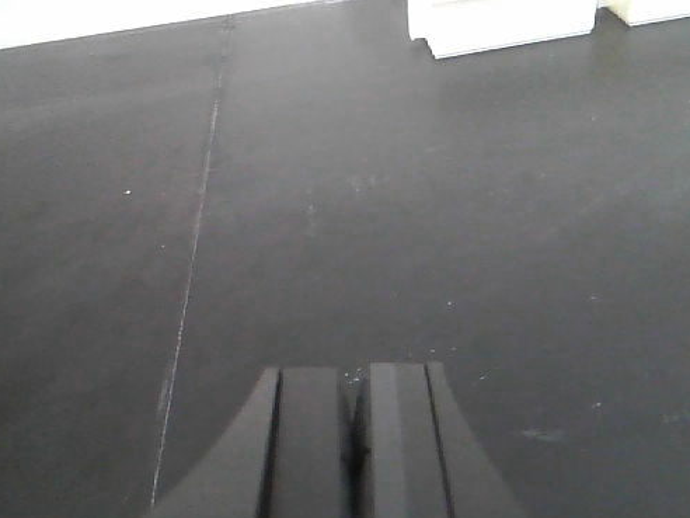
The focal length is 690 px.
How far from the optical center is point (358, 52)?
1.957 ft

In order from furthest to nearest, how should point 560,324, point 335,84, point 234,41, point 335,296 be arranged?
point 234,41
point 335,84
point 335,296
point 560,324

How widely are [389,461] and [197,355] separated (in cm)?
25.0

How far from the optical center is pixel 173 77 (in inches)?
23.91

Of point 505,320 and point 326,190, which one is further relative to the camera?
point 326,190

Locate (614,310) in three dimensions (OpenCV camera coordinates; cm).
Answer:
(12.1, 2.3, 31.1)

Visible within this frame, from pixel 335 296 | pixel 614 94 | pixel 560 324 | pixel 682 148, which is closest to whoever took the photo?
pixel 560 324

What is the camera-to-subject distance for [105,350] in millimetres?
338

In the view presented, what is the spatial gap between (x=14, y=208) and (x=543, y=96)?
1.206 ft

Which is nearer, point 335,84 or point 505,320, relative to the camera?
point 505,320

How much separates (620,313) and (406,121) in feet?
0.74

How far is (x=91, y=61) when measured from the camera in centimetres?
66.8

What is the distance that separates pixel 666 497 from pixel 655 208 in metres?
0.17

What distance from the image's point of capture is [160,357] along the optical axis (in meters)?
0.33

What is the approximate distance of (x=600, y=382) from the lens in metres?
0.28

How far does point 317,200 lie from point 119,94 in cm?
27.0

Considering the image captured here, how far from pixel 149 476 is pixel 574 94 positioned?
37.0 centimetres

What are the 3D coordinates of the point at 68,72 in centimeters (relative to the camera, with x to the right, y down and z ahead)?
(-26.1, -17.6, 65.4)

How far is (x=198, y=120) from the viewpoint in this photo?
1.751ft

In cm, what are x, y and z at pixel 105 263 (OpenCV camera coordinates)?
(-13.6, 0.2, 39.7)

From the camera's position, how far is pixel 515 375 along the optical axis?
28.9 cm

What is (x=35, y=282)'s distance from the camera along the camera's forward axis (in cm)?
39.1

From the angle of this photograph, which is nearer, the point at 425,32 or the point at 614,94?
the point at 614,94
